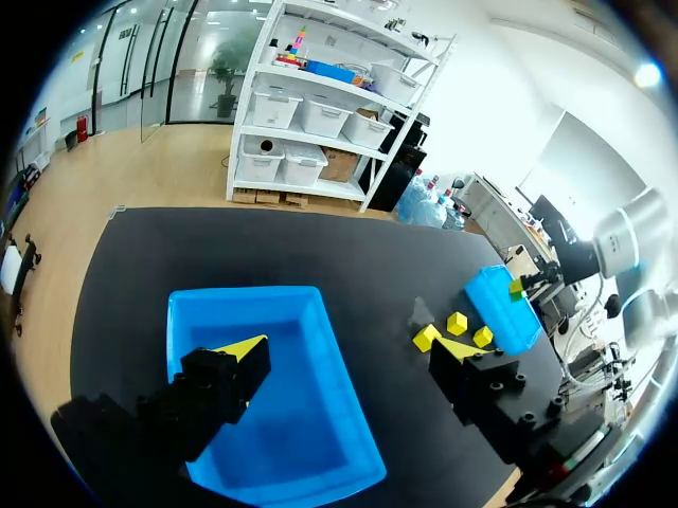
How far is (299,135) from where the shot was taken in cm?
119.0

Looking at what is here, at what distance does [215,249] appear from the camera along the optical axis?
30.3 centimetres

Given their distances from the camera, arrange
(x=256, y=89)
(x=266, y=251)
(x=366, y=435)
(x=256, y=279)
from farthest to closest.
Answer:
(x=256, y=89) > (x=266, y=251) > (x=256, y=279) > (x=366, y=435)

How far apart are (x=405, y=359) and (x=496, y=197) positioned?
8.735 ft

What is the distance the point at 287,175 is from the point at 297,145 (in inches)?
9.73

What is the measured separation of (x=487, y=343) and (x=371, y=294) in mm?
271

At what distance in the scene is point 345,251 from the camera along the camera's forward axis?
1.376 feet

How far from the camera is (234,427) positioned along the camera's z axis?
0.542ft

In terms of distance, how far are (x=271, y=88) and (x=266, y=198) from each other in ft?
2.687

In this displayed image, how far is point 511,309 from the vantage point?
1.647 ft

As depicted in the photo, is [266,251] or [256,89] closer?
[266,251]

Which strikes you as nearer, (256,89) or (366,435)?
(366,435)

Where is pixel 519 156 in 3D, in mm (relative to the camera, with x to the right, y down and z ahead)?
(2673, -1612, 2462)

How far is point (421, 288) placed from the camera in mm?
437

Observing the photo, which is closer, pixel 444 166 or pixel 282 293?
pixel 282 293

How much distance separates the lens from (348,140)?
1.408 meters

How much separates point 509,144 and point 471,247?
115.35 inches

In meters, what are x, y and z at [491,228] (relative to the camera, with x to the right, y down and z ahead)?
(2.140, -0.462, 2.863)

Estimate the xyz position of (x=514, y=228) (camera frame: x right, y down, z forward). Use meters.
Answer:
(2.343, -0.435, 2.518)

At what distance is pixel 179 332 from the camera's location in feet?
0.583

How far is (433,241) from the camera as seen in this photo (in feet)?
1.933

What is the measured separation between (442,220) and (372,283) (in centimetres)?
153.3

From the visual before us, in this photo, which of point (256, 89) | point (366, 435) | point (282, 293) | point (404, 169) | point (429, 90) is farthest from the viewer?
point (404, 169)
